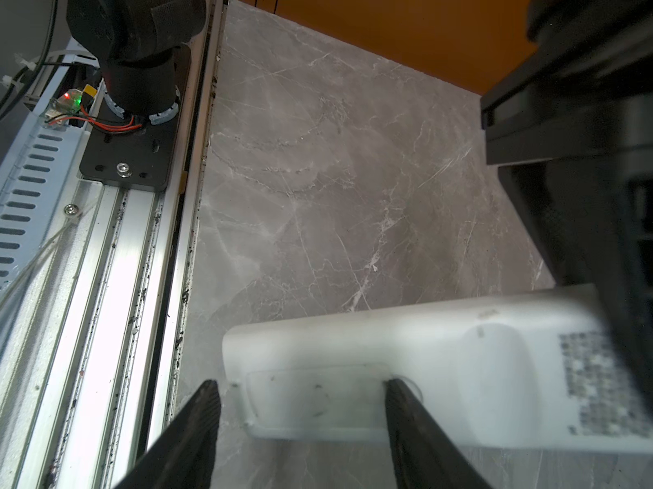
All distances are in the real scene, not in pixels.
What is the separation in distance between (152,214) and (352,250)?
0.209m

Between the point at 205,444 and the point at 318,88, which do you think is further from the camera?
the point at 318,88

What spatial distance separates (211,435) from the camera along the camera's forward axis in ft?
0.252

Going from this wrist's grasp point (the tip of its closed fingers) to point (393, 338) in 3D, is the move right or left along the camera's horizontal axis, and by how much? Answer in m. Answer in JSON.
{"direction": "right", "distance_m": 0.031}

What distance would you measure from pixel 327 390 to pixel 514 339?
0.212 feet

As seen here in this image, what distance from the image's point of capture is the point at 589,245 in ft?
0.235

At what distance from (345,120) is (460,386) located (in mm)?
377

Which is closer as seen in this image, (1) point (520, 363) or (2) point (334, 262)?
(1) point (520, 363)

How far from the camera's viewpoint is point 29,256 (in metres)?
0.195

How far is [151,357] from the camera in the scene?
210 mm

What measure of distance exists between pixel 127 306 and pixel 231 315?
0.270 feet

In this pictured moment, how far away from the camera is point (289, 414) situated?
4.41 inches

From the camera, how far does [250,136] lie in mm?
323

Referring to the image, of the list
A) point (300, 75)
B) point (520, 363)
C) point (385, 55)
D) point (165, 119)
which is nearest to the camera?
point (520, 363)

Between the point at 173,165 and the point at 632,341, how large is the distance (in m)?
0.322

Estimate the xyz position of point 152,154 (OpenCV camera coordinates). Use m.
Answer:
(-0.174, -0.084, 0.258)

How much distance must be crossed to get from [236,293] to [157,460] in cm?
19.7

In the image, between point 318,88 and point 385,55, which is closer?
point 318,88

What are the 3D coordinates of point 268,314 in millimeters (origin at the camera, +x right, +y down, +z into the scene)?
(-55, 61, 256)

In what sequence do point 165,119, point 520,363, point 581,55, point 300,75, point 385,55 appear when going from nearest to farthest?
point 581,55 < point 520,363 < point 165,119 < point 300,75 < point 385,55

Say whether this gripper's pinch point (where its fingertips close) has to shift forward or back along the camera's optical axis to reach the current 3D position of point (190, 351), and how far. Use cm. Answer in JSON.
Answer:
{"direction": "forward", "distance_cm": 12.4}

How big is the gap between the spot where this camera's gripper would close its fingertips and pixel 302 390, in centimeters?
1.5

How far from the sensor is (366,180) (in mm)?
375

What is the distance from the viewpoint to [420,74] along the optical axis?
0.549 metres

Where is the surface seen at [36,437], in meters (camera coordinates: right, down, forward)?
(-0.187, 0.117, 0.167)

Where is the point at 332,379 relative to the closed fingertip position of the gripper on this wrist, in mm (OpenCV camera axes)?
(9, 0, 9)

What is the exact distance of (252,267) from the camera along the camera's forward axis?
0.874ft
